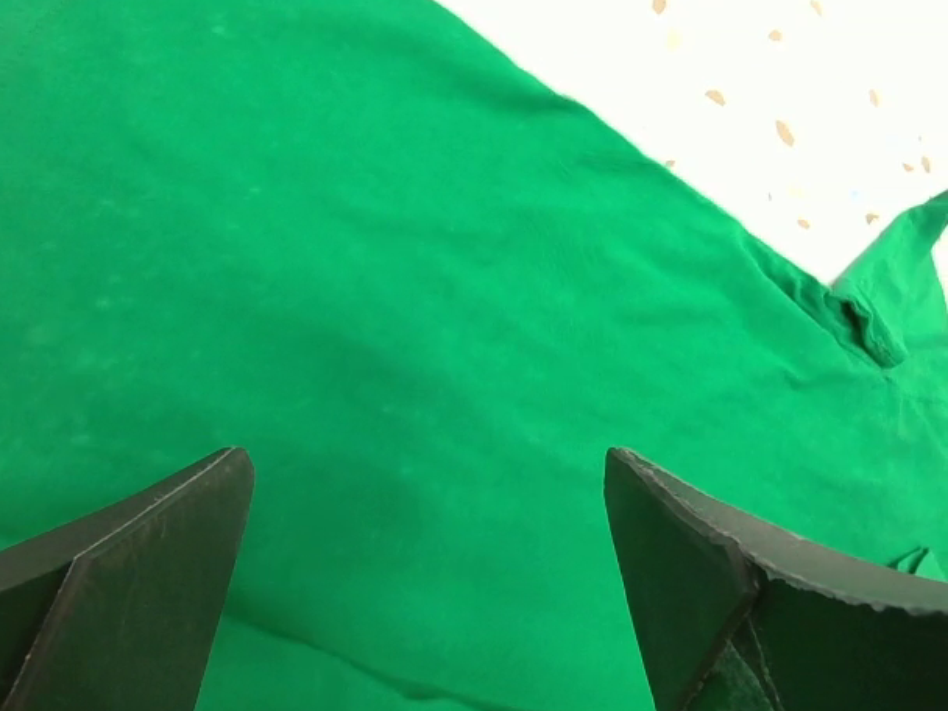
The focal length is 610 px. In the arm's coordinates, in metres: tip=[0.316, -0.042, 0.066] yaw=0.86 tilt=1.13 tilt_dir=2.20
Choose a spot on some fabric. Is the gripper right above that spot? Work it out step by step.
Fabric: pixel (281, 220)
Going straight down, the gripper lands at: (354, 473)
Error right in the picture ~ -0.029 m
Error up in the picture ~ 0.082 m
Picture right, in the arm's axes = (cos(yaw), sin(yaw)) = (cos(0.86), sin(0.86)) = (0.652, 0.758)
Picture up, in the arm's axes = (-sin(yaw), cos(yaw)) = (-0.758, 0.652)
Move = error right * picture right + error up * picture up = -0.029 * (0.652, 0.758) + 0.082 * (-0.758, 0.652) = (-0.081, 0.031) m
Goal = tip + move = (0.316, -0.042) + (-0.081, 0.031) = (0.235, -0.011) m
Length of the move = sqrt((-0.081)**2 + 0.031**2) = 0.087 m
Lined up (within 0.02 m)? 0.087 >= 0.02, so no
